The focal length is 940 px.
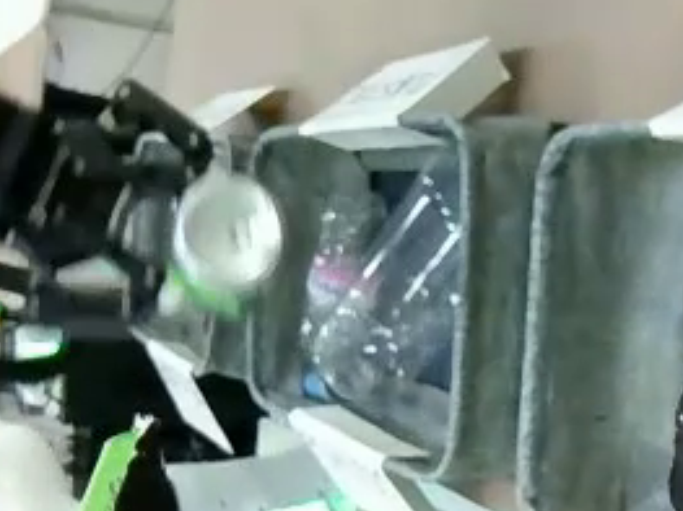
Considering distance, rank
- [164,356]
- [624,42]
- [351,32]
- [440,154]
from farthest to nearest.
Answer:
[164,356] > [351,32] > [440,154] > [624,42]

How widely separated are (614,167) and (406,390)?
0.28 metres

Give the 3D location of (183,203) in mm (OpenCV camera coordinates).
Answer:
(-78, -25, 461)

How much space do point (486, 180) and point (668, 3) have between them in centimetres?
15.2

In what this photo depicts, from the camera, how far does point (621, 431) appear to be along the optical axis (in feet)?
1.65

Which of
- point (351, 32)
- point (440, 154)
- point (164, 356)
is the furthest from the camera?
point (164, 356)

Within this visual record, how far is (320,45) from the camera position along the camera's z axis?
87.2 cm

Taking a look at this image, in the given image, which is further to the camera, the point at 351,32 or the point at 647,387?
the point at 351,32

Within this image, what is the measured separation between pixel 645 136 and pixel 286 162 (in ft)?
1.23

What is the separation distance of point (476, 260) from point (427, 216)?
0.17 metres

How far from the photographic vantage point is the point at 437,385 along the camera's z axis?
0.67m

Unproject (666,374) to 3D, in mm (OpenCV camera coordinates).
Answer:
(176, 66, 493)

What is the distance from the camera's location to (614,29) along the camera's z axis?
21.93 inches

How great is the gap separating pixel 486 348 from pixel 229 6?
25.64 inches

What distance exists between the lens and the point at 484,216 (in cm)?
52.6

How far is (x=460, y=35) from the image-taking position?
0.69m

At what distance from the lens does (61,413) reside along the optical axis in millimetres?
2088

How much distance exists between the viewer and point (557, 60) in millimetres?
603

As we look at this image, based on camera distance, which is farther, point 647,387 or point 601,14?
point 601,14

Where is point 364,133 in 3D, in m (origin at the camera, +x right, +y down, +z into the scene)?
(0.015, -0.081, 0.627)

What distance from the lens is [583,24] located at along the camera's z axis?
583 millimetres

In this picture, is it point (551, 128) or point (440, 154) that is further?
point (440, 154)

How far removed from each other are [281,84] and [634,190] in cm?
51.8
